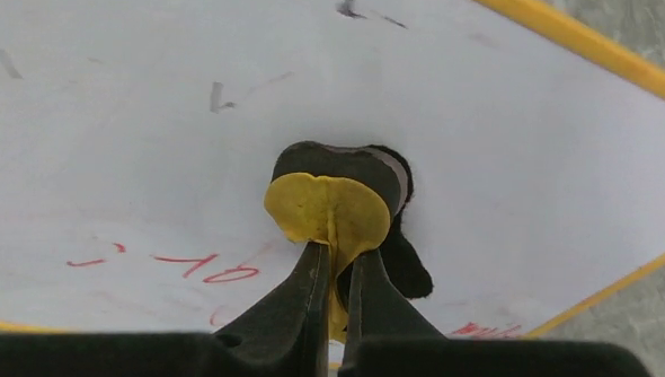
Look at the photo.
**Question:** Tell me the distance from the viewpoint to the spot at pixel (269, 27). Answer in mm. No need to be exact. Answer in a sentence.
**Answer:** From the lens, the spot at pixel (269, 27) is about 110 mm away.

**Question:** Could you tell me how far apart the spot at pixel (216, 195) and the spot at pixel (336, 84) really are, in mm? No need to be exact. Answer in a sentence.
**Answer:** Taking depth into account, the spot at pixel (216, 195) and the spot at pixel (336, 84) are 54 mm apart.

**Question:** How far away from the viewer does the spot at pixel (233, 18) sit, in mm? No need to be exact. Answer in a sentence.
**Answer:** From the lens, the spot at pixel (233, 18) is about 109 mm away.

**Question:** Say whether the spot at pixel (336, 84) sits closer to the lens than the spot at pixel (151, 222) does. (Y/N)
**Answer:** Y

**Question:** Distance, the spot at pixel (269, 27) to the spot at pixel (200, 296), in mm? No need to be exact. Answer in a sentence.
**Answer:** The spot at pixel (269, 27) and the spot at pixel (200, 296) are 116 mm apart.

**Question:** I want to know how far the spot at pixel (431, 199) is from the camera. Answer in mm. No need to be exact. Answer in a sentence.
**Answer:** Along the camera's viewing axis, the spot at pixel (431, 199) is 145 mm out.

